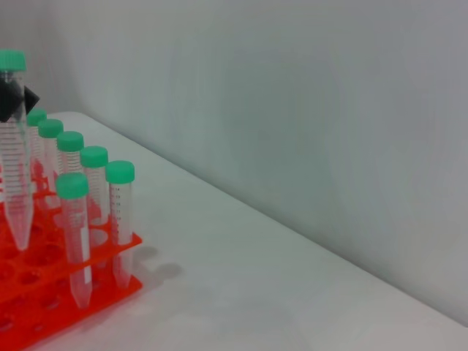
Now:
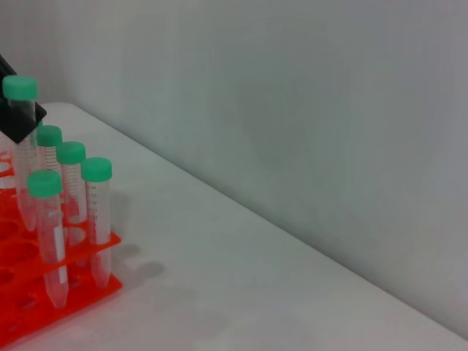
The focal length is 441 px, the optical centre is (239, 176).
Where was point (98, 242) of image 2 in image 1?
[120, 243]
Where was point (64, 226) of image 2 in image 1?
[89, 227]
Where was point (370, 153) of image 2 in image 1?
[381, 153]
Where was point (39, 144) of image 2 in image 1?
[60, 149]
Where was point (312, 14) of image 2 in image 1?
[323, 20]
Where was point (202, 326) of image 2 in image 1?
[222, 324]
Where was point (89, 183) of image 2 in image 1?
[113, 185]
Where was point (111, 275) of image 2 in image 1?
[132, 275]
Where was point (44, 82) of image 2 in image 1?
[53, 91]
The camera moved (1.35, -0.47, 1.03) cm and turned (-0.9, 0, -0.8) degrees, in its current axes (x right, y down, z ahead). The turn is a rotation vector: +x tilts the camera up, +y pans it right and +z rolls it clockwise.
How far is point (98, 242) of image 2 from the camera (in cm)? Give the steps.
In image 1: (120, 243)
Lens distortion: small
Without the rotation = (120, 243) rotated by (0.9, 0, 0.8) degrees = (119, 234)
Shift in x = 119 - 98 = 21 px
Pixels from centre = 119 - 239 = -120 px
Depth = (focal length × move right - pixels from centre × move ahead) / shift = (441 × 1.35 - (-120) × 1.03) / 21 = (595.35 - (-123.6)) / 21 = 718.95 / 21 = 34.2 cm
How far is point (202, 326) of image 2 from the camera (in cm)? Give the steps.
In image 1: (222, 324)
Lens distortion: small
Without the rotation = (222, 324) rotated by (0.9, 0, 0.8) degrees = (220, 316)
Shift in x = 220 - 202 = 18 px
Pixels from centre = 220 - 239 = -19 px
Depth = (focal length × move right - pixels from centre × move ahead) / shift = (441 × 1.35 - (-19) × 1.03) / 18 = (595.35 - (-19.57)) / 18 = 614.92 / 18 = 34.2 cm
